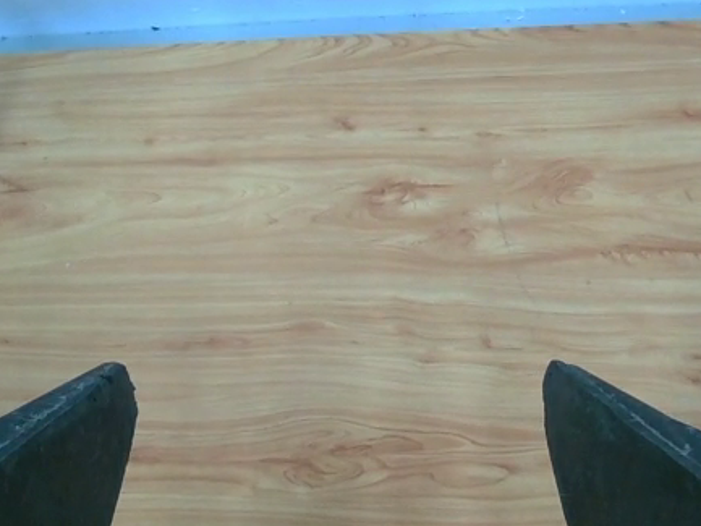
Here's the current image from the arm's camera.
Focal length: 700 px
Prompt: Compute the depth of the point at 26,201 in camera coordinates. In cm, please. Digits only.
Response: 51.6

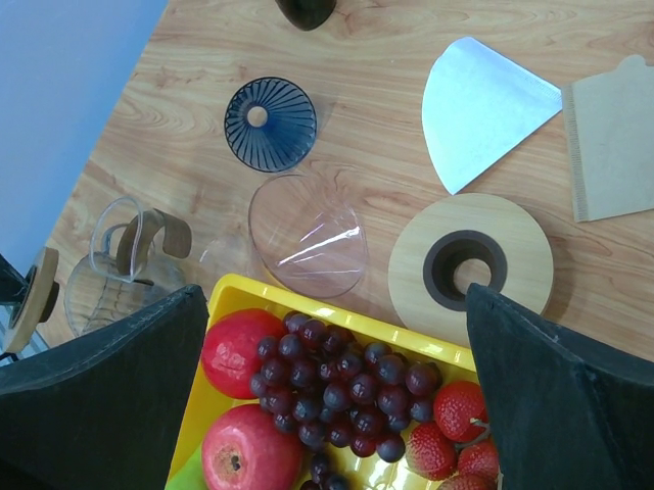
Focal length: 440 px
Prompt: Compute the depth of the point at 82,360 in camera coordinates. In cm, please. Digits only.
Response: 8.4

